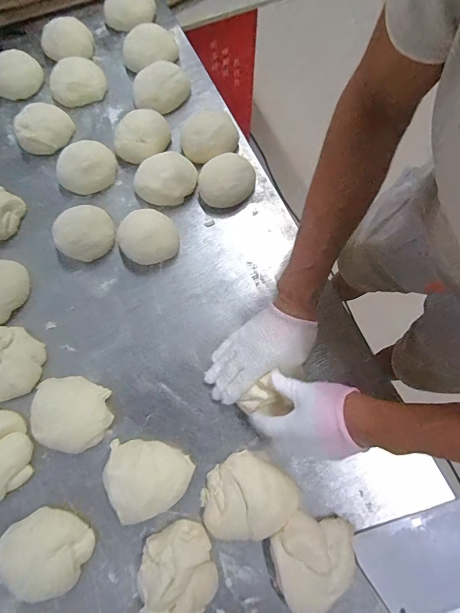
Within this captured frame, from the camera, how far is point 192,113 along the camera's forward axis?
64.8 cm

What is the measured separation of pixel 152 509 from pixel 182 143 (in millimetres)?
556

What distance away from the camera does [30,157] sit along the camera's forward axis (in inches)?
24.96

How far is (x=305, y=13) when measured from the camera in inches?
39.80

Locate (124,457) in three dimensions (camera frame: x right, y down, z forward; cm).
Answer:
(-14.4, 20.8, 47.2)

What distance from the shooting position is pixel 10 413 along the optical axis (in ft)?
1.66

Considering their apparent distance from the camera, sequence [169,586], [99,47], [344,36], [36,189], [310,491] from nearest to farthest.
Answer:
[169,586] < [310,491] < [36,189] < [99,47] < [344,36]

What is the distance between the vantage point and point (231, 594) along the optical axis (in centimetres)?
44.9

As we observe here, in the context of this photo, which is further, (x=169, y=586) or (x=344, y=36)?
(x=344, y=36)

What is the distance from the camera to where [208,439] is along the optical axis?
0.50 meters

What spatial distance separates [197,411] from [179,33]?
733 millimetres

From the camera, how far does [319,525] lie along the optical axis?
1.496ft

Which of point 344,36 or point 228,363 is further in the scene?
point 344,36

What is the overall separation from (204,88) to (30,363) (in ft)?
1.91

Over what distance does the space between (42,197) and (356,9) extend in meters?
1.13

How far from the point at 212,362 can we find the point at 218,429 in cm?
9.8

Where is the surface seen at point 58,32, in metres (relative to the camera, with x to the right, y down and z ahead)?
(-0.334, -0.532, 0.666)

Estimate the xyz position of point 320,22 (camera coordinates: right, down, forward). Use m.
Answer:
(0.277, -0.870, 1.053)

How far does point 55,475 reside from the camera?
489 mm

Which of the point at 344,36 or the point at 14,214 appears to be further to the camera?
the point at 344,36

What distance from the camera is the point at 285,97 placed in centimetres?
119.2

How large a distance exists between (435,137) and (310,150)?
112.6cm

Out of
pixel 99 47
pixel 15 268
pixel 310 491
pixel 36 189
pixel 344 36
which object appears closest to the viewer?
pixel 310 491
